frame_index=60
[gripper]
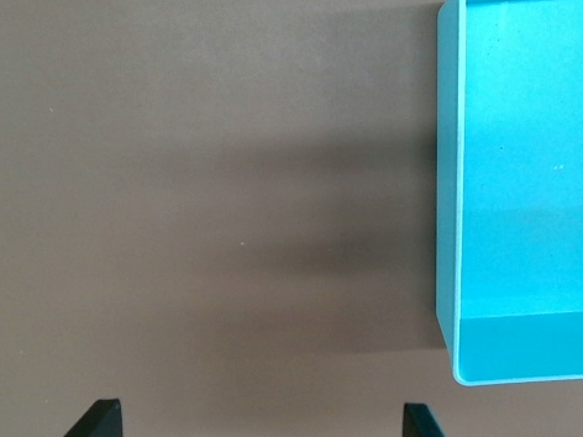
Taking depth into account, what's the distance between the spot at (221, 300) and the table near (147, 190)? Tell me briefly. Just about 13.1 cm.
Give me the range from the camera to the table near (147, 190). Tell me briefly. 45.9 cm, roughly.
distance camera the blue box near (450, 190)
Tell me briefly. Roughly 37.6 cm from the viewpoint.
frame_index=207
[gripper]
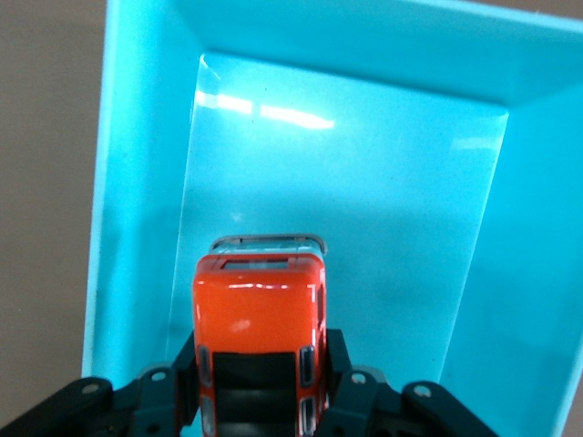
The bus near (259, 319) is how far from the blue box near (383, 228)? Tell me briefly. About 16.5 cm, straight-line.
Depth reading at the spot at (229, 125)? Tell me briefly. 24.7 cm.
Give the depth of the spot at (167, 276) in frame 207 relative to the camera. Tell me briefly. Depth: 24.9 cm.
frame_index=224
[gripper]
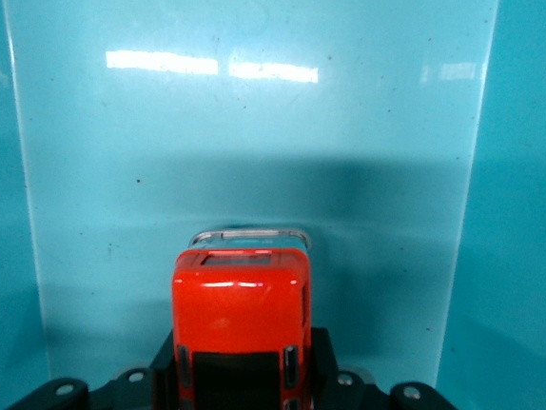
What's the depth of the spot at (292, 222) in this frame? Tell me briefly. 18.5 cm.
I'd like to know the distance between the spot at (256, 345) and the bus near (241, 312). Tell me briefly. Somewhere around 1.3 cm.
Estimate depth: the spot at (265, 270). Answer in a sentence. That's 12.1 cm.
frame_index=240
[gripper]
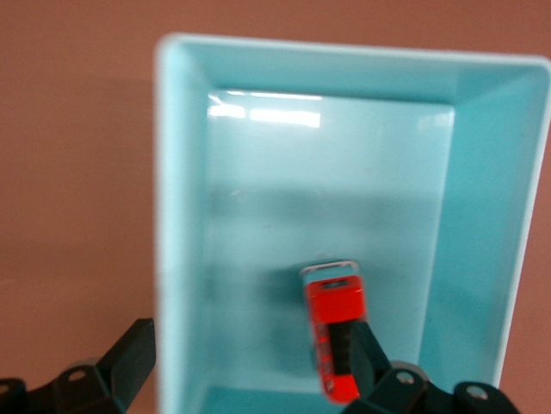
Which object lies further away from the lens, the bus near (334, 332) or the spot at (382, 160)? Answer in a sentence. My answer is the spot at (382, 160).
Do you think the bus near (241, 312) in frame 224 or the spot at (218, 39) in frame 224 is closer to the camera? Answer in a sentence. That's the bus near (241, 312) in frame 224.
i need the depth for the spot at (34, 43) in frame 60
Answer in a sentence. That's 43.0 cm.
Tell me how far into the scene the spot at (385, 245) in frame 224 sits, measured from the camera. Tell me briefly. Approximately 18.9 cm.
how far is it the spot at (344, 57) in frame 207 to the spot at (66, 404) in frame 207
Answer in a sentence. My estimate is 21.9 cm.
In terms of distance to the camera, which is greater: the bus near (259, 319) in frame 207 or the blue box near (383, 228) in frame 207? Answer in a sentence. It would be the blue box.
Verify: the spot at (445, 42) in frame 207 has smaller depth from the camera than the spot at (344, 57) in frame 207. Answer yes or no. yes
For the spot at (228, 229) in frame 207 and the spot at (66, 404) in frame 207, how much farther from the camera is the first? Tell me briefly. 15.6 cm farther.
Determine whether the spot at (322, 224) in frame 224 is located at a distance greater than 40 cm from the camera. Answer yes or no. no
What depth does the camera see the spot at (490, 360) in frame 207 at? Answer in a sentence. It's about 23.4 cm away.
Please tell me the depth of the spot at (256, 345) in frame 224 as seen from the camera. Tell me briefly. Depth: 12.2 cm.
